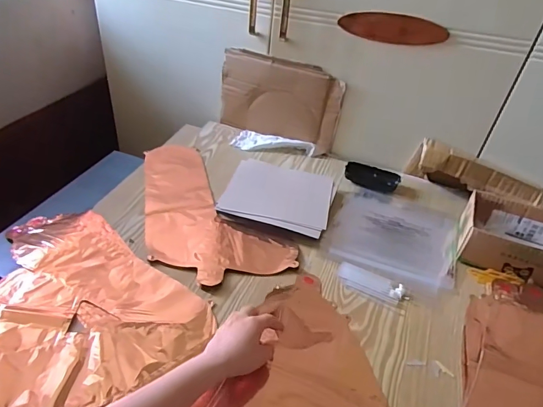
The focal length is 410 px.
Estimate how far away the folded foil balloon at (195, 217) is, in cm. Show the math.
Edge pixels: (146, 152), (271, 275)
True span ≈ 32.6 cm
Span in the image = √((271 − 146)² + (275 − 152)²) = 175 px
Distance = focal length × true span ÷ span in the image = 410 × 32.6 ÷ 175 = 76.4 cm
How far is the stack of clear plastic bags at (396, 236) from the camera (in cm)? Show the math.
Edge pixels: (331, 221), (453, 263)
True span ≈ 23.3 cm
Span in the image = √((453 − 331)² + (263 − 221)²) = 129 px
Distance = focal length × true span ÷ span in the image = 410 × 23.3 ÷ 129 = 74.1 cm
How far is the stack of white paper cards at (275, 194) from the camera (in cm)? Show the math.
Edge pixels: (227, 185), (329, 212)
True span ≈ 19.9 cm
Span in the image = √((329 − 227)² + (212 − 185)²) = 106 px
Distance = focal length × true span ÷ span in the image = 410 × 19.9 ÷ 106 = 77.0 cm
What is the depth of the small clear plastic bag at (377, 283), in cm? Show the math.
Edge pixels: (337, 270), (408, 298)
True span ≈ 11.9 cm
Span in the image = √((408 − 337)² + (298 − 270)²) = 76 px
Distance = focal length × true span ÷ span in the image = 410 × 11.9 ÷ 76 = 64.2 cm
